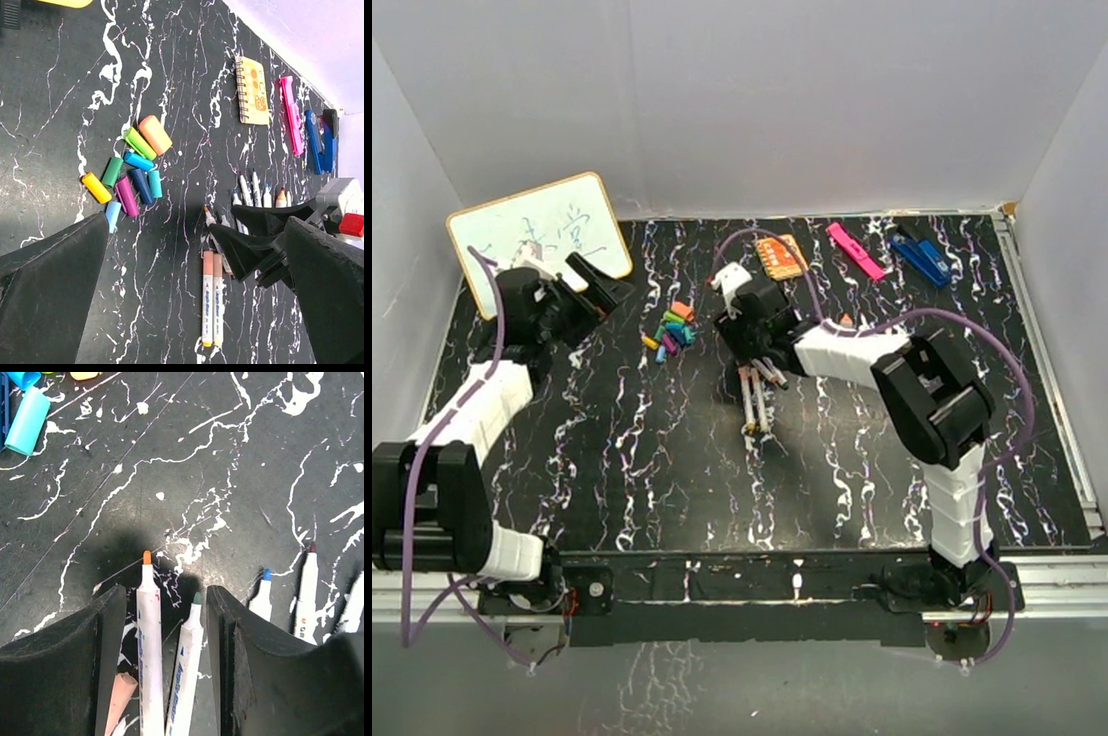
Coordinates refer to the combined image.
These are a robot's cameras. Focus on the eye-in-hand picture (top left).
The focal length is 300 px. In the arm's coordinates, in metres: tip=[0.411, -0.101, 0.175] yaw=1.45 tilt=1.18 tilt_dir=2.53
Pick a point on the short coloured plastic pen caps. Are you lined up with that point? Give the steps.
Short coloured plastic pen caps: at (143, 186)
Spot straight below the gripper: (55, 215)
Offset right in the picture ≈ 0.086 m
Offset up in the picture ≈ 0.030 m
Picture right, in the arm's axes = (cos(yaw), sin(yaw)) = (cos(1.45), sin(1.45)) = (0.121, 0.993)
Picture up, in the arm's axes = (-sin(yaw), cos(yaw)) = (-0.993, 0.121)
Move = offset right × picture right + offset up × picture up = 0.086 × (0.121, 0.993) + 0.030 × (-0.993, 0.121) = (-0.019, 0.089) m
Target = tip + move = (0.411, -0.101) + (-0.019, 0.089) = (0.392, -0.012) m
Length of the move = √((-0.019)² + 0.089²) = 0.091 m
Lined up (within 0.02 m)? 0.091 ≥ 0.02, so no
